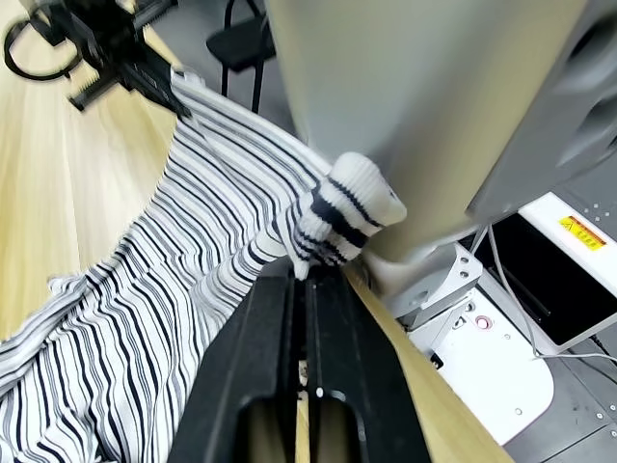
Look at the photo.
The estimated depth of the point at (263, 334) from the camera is 6.2 cm.
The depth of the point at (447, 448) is 18.6 cm.
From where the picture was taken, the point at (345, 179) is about 7.1 cm away.
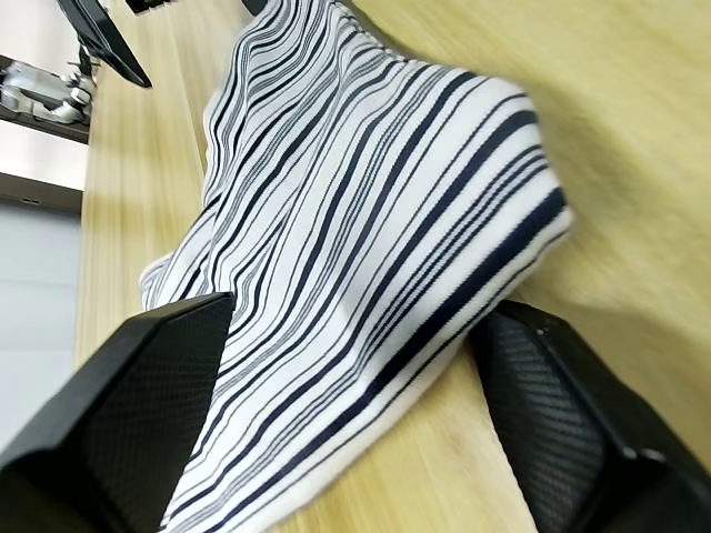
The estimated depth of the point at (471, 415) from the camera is 8.9 cm.
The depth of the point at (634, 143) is 7.7 cm.
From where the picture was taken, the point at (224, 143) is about 21.0 cm away.
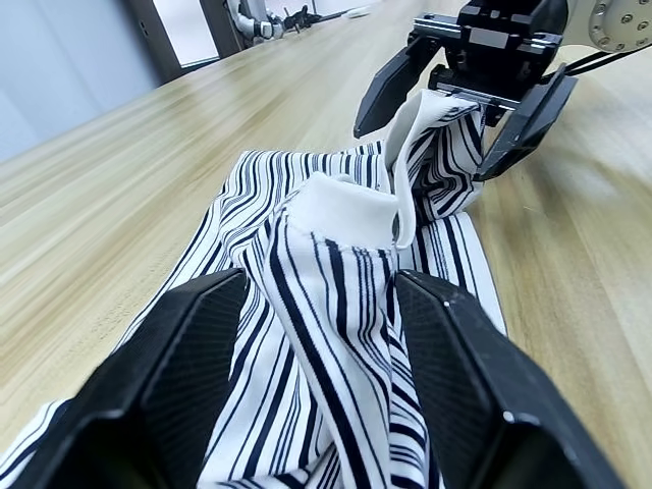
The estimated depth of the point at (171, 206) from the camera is 31.5 cm.
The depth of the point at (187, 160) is 41.3 cm.
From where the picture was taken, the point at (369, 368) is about 10.8 cm away.
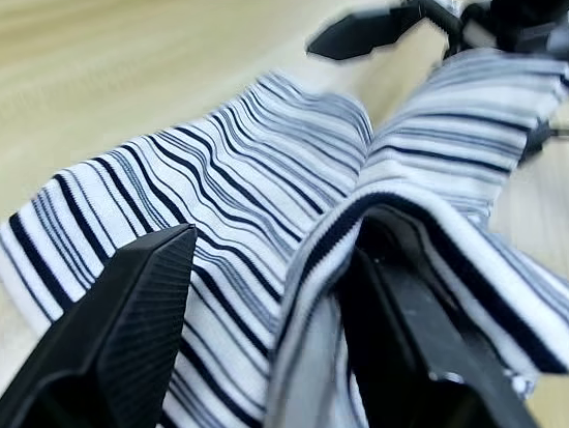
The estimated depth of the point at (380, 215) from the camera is 7.6 cm.
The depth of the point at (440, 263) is 7.1 cm.
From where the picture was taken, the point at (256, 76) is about 23.9 cm away.
